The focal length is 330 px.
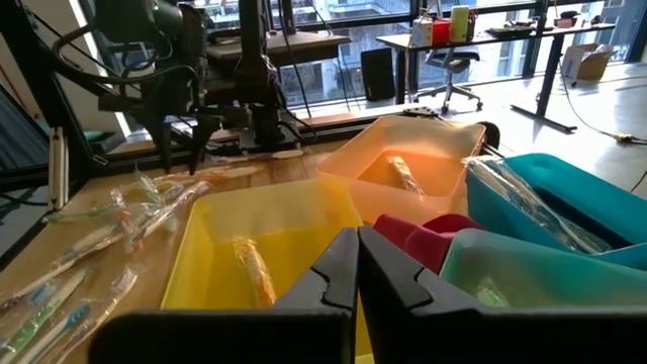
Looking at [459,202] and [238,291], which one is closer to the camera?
[238,291]

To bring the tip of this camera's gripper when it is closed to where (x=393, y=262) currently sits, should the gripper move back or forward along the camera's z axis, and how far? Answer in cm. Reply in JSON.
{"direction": "back", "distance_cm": 3.2}

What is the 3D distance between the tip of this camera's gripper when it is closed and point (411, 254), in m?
0.238

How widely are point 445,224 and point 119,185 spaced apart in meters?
0.570

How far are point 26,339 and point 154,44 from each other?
0.320 meters

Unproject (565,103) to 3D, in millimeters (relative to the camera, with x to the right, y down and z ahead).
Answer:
(2352, -775, 3238)

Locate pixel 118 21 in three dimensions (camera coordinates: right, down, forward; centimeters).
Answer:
(-21.6, -16.3, 33.1)

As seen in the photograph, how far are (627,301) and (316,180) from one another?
321 mm

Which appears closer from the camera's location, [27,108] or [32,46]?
[32,46]

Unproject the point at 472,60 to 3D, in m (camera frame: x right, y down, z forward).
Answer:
(1.404, -1.193, 3.209)

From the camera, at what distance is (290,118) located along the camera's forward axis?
0.723m

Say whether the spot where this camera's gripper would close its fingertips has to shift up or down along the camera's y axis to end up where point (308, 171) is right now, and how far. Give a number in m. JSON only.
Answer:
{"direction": "up", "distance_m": 0.036}

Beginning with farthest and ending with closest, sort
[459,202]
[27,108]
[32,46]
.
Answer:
[27,108] → [32,46] → [459,202]

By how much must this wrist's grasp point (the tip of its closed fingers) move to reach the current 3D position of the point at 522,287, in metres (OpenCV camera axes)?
(0.164, 0.078, 0.186)

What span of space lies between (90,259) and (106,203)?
0.158 meters

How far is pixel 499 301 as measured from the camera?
279 mm

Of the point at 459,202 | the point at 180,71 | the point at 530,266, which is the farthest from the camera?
the point at 459,202

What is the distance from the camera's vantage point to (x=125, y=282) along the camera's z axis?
14.52 inches

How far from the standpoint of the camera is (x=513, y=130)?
2.796m

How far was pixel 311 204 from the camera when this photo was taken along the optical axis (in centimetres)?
43.8

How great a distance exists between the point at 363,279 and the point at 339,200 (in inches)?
13.26

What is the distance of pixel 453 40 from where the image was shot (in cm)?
219.8

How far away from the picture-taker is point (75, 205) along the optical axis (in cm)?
54.5

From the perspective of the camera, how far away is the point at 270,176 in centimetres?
58.8

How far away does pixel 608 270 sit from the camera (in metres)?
0.261

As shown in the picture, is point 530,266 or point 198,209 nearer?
point 530,266

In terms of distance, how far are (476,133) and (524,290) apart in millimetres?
317
